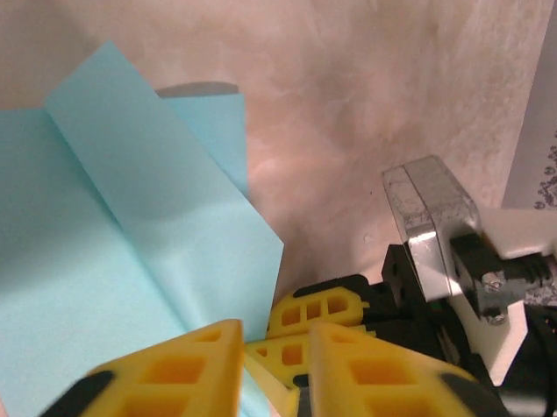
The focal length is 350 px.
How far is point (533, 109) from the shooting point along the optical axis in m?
0.56

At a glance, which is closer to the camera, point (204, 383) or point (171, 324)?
point (204, 383)

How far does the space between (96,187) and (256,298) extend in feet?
0.27

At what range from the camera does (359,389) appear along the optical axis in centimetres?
5.9

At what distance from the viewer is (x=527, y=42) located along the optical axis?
42.8 cm

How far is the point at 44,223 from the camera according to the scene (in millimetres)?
96

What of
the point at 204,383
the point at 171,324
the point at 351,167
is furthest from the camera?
the point at 351,167

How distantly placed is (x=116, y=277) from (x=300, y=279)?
0.349 ft

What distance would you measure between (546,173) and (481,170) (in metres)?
0.24

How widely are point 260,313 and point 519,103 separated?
20.08 inches

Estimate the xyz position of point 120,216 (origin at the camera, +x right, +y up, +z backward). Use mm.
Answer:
(-51, -3, -111)

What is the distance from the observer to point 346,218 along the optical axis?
0.713ft

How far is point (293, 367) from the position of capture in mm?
147

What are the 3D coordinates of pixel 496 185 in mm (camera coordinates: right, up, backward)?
(313, 33, -497)

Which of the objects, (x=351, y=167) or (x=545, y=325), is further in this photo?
(x=351, y=167)

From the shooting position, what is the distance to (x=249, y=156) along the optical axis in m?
0.15

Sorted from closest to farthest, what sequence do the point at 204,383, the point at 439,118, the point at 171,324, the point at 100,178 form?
the point at 204,383 < the point at 100,178 < the point at 171,324 < the point at 439,118

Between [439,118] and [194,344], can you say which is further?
[439,118]

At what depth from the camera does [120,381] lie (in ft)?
0.20

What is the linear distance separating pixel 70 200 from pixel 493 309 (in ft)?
0.45

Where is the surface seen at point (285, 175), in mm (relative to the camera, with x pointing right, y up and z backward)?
(3, 16, -166)

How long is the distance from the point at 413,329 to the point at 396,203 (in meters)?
0.06

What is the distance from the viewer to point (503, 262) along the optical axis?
4.15 inches
